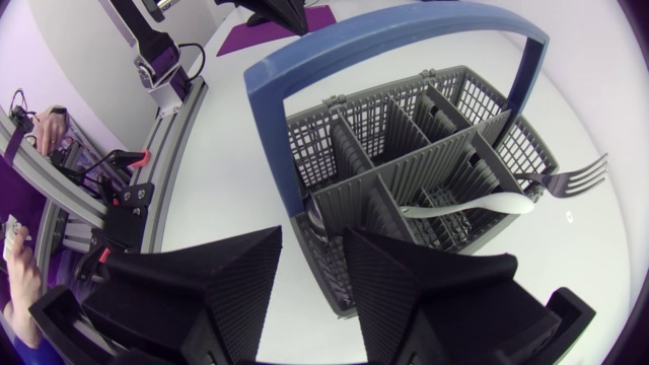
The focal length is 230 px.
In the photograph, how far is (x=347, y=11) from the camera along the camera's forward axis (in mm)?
597

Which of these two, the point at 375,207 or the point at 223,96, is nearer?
the point at 375,207

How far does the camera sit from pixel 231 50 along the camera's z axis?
1.823ft

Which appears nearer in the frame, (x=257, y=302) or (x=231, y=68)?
(x=257, y=302)

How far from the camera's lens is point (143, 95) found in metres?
1.201

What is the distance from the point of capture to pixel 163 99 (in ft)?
1.174

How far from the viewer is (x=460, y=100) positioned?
0.726 ft

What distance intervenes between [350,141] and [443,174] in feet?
0.324

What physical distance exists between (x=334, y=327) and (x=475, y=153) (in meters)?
0.211

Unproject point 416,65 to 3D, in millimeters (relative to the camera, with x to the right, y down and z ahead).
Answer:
(199, -208, 390)

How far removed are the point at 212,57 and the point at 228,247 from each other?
67.1 centimetres

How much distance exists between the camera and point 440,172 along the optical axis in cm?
19.0

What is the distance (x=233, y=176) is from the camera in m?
0.311

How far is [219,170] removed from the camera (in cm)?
32.2

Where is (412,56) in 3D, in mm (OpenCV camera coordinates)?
(203, -240, 409)

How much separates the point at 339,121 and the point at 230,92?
326 millimetres

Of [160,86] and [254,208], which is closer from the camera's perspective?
[254,208]
